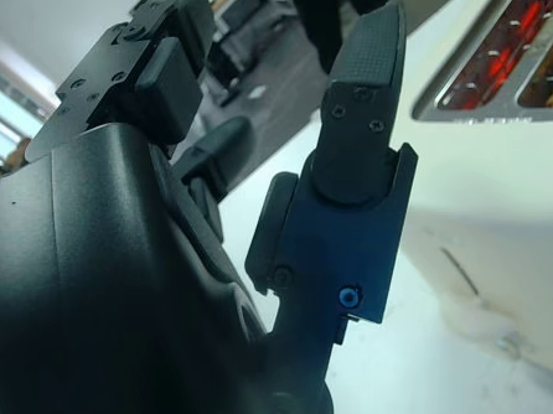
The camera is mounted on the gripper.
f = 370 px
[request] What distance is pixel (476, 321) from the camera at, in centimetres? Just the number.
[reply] 19.2
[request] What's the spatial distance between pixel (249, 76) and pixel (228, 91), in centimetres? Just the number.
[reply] 25.5
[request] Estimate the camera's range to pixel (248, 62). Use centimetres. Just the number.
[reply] 358.6
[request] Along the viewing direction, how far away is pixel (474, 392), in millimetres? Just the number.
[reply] 238
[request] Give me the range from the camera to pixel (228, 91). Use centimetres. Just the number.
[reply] 336.2
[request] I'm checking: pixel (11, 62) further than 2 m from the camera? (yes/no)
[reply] yes
